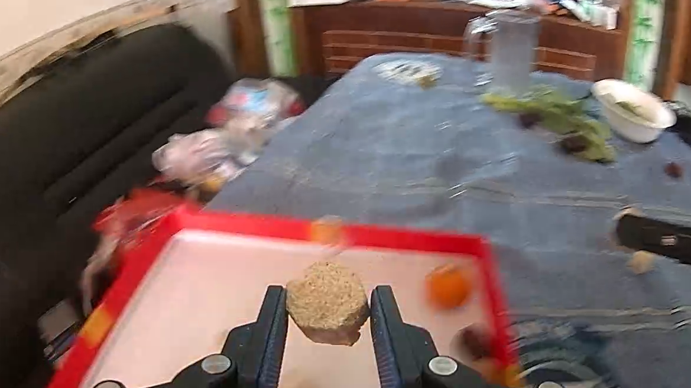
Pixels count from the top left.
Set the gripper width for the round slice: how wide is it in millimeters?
Around 26 mm
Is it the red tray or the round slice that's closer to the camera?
The round slice
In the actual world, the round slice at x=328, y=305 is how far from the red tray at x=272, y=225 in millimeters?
Around 177 mm
